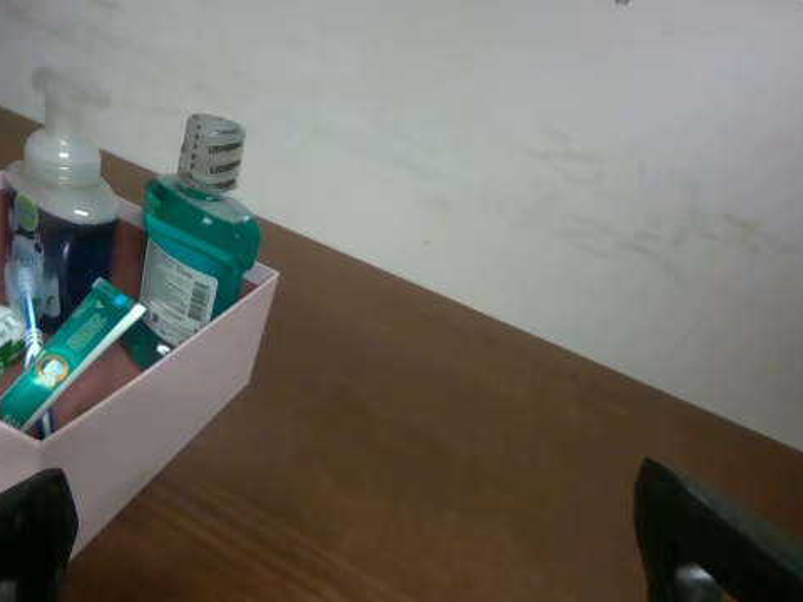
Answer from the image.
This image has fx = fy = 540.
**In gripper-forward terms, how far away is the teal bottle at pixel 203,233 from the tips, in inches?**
8.4

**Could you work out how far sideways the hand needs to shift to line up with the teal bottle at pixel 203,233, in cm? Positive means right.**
-7.4

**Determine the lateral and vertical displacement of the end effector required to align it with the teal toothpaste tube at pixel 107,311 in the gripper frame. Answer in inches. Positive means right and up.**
(-5.4, -2.8)

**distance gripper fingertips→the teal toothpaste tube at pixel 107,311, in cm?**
26.9

